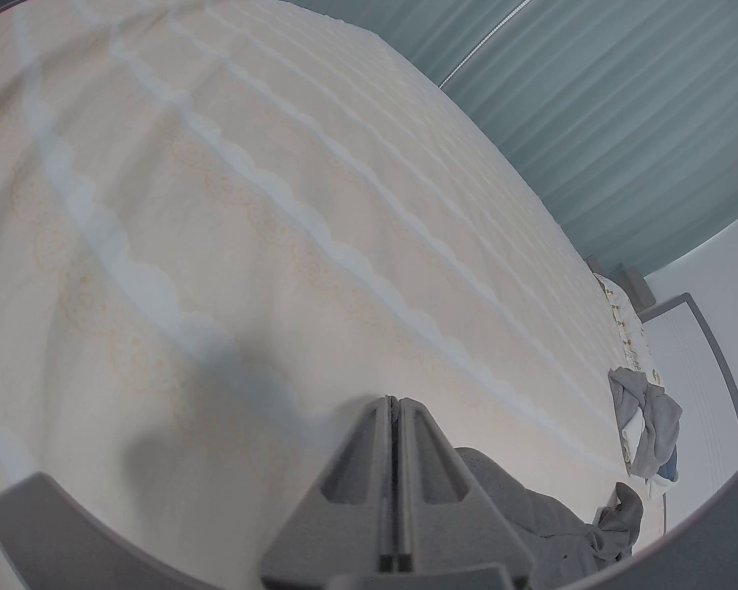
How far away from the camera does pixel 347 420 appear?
0.096 m

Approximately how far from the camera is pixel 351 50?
349 millimetres

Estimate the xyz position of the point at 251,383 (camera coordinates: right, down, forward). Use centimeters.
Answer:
(-4.1, 3.1, 8.3)

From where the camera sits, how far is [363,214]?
154 mm

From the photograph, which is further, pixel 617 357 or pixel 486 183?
pixel 617 357

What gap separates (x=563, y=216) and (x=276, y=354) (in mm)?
1549

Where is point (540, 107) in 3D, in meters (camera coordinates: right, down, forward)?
(0.769, -0.842, 0.820)

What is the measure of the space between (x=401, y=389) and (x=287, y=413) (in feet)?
0.175

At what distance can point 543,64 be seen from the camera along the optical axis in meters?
0.683

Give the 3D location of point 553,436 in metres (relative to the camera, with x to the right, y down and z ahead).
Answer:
(0.155, 0.127, 0.174)

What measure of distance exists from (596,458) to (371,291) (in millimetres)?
354

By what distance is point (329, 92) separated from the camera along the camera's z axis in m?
0.206

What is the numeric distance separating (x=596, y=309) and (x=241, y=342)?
893 millimetres

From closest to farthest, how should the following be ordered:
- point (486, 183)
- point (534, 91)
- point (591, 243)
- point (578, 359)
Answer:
1. point (578, 359)
2. point (486, 183)
3. point (534, 91)
4. point (591, 243)

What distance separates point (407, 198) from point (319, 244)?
0.105m

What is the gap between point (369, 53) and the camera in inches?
16.30

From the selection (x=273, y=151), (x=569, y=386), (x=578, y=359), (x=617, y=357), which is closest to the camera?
(x=273, y=151)

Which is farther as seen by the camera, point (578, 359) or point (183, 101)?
point (578, 359)

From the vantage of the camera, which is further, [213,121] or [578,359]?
[578,359]

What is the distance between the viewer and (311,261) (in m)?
0.118

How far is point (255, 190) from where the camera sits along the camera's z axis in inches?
4.52

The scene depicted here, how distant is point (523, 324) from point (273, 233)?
0.229 meters

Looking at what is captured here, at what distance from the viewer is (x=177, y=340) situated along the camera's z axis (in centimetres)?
7.4
